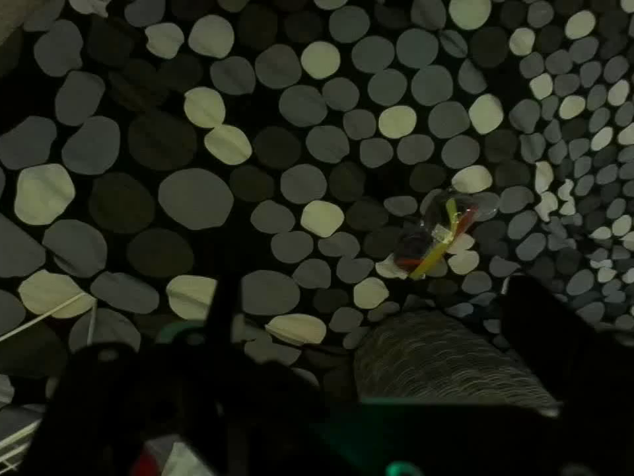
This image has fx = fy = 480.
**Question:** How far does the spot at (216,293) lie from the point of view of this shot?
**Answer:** 5.5 in, roughly.

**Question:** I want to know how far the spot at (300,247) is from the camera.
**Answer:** 24.7 in.

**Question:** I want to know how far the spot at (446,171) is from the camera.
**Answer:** I'd say 23.5 in.

